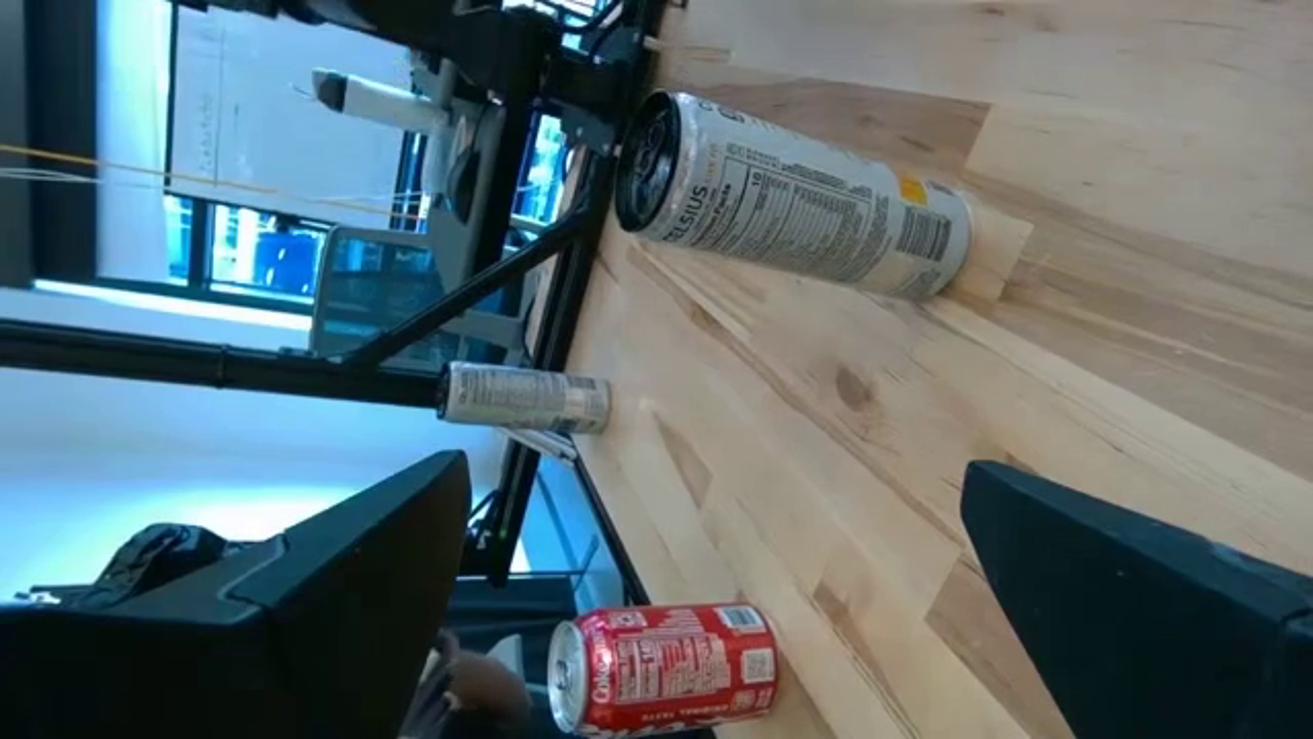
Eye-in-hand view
Do you know how wide the grey can at pixel <735, 187> is? Measure in metres. Format: JSON Answer: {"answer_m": 0.052}
What is the longest dimension of the grey can at pixel <735, 187>? Measure in metres. Format: JSON Answer: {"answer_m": 0.161}
Would you say the grey can at pixel <735, 187> or the red can at pixel <659, 670> is farther from the camera? Format: JSON Answer: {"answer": "red can"}
